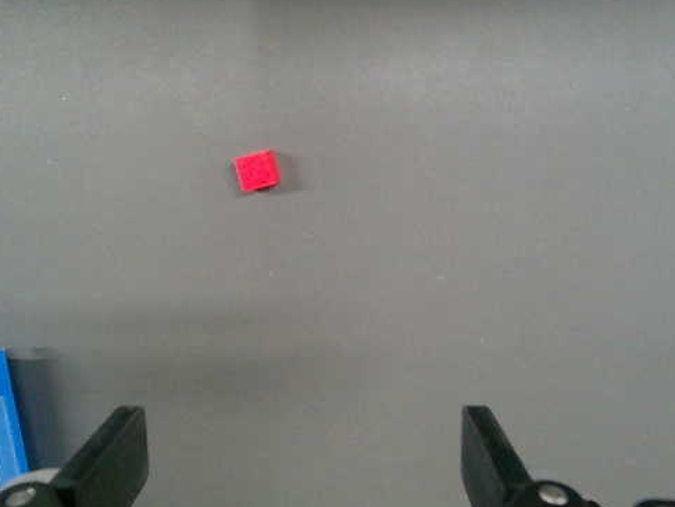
the depth at point <665, 424>?
A: 386 mm B: 1703 mm C: 1038 mm D: 633 mm
Answer: D
What's the z-distance of point <624, 497> from the camera?
A: 451 mm B: 653 mm C: 311 mm
Answer: B
What's the distance to point <321, 495> from the camera position?
A: 1415 mm B: 660 mm
Answer: B
Give me the range from the camera to point <665, 332>.
A: 611 mm B: 416 mm
Answer: A
Depth estimate for point <146, 118>, please.
A: 2481 mm B: 574 mm C: 1193 mm
Answer: B
Range to point <122, 314>?
A: 618 mm B: 922 mm C: 2047 mm D: 1374 mm
Answer: A
Point <386, 447> is how far from the camera?
A: 1161 mm B: 3752 mm C: 646 mm D: 2087 mm
Answer: C
